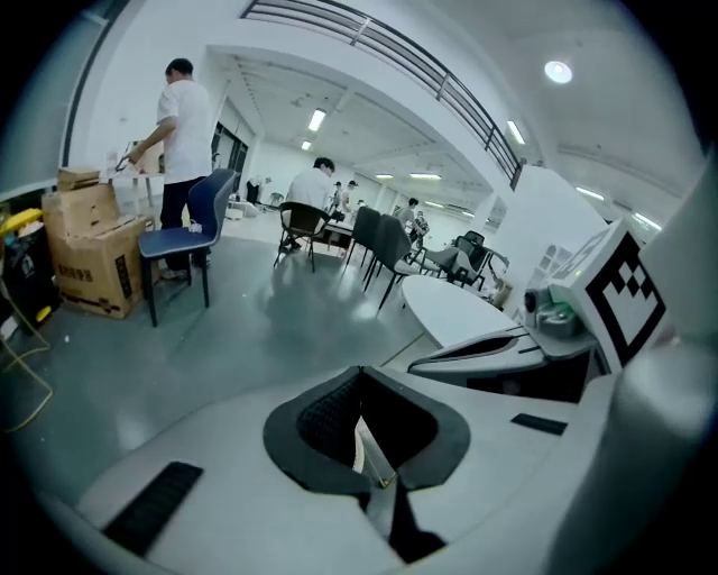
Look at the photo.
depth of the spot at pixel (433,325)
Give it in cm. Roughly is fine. about 29cm
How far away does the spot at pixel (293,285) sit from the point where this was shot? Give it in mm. about 1501mm
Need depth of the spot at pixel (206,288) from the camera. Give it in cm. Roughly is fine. about 84cm
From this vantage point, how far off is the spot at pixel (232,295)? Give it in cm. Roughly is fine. about 108cm
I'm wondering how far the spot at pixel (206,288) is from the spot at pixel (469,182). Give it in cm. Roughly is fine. about 571cm
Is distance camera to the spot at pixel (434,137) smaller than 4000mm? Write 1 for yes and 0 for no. 1
